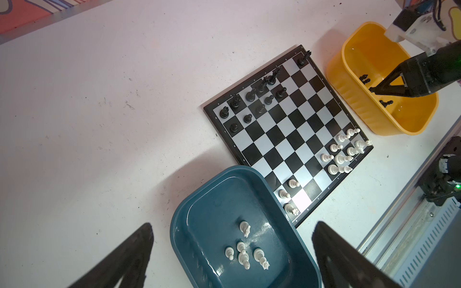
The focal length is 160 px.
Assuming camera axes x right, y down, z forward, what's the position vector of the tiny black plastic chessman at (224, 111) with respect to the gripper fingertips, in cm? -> (-1.2, -10.4, 21.0)
